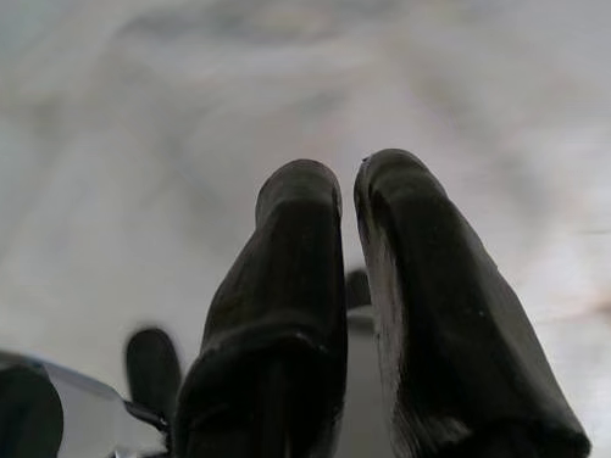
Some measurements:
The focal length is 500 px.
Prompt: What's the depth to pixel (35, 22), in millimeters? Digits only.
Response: 759

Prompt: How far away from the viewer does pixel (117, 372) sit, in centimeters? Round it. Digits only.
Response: 68

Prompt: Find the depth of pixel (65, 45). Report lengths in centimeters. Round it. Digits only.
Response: 75

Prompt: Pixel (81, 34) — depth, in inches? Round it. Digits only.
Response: 29

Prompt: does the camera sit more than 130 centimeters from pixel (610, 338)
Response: No.

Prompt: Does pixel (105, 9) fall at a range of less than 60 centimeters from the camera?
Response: No.

